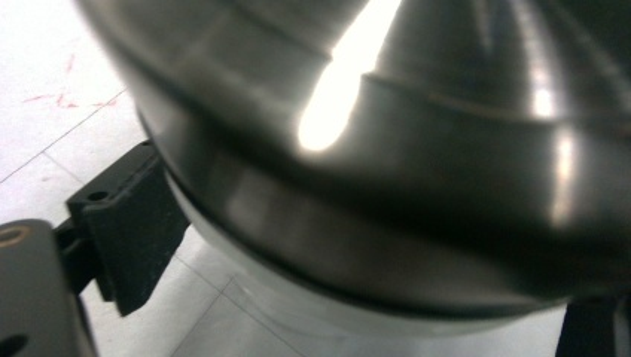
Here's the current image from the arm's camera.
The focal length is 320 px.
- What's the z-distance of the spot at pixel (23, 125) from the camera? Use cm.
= 13.3
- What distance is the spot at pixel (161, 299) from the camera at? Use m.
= 0.108
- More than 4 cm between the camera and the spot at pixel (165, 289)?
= Yes
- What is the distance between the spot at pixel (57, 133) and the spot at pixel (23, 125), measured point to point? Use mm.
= 14
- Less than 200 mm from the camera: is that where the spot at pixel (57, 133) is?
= Yes
